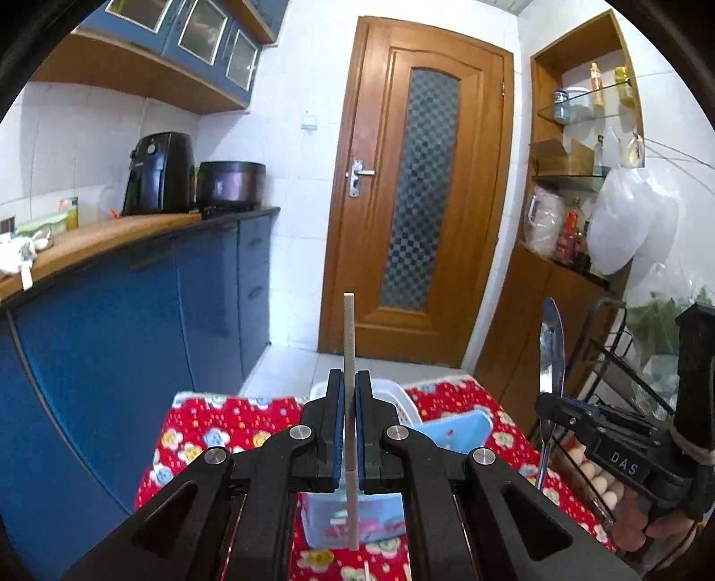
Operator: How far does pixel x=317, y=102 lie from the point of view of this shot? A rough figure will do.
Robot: Somewhere near 1.07 meters.
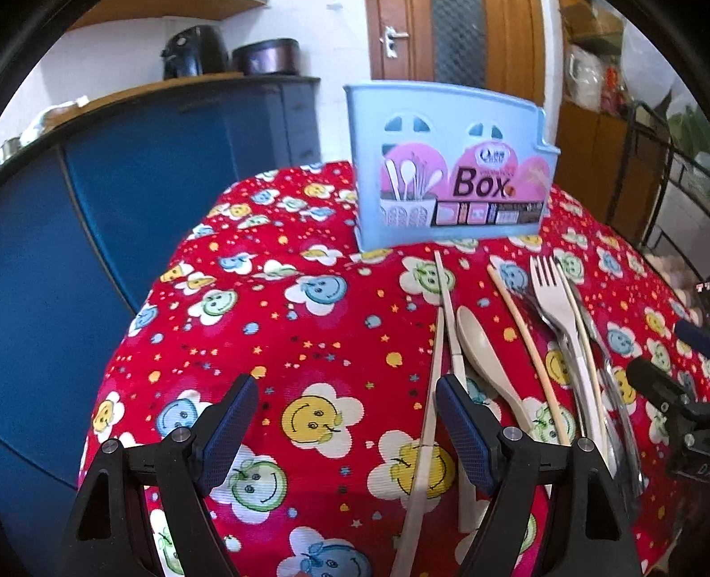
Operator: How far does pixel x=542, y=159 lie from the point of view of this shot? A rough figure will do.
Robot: Somewhere near 0.18 meters.
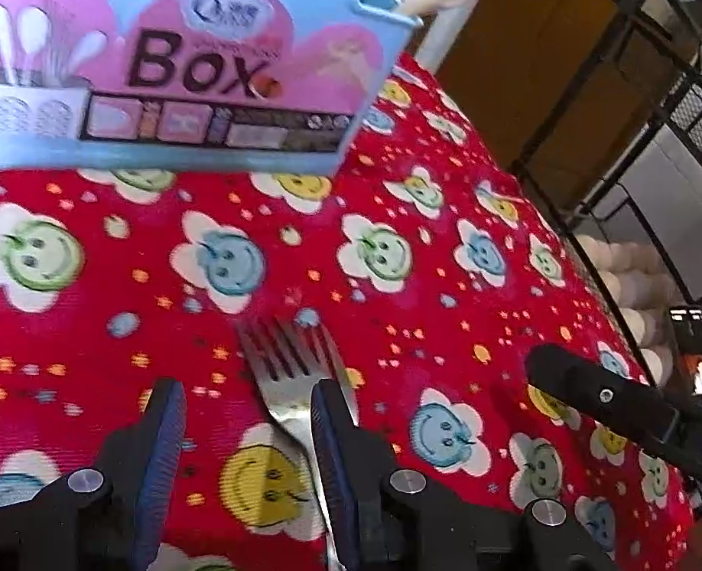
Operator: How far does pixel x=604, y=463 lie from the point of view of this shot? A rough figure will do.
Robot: Somewhere near 0.21 meters.
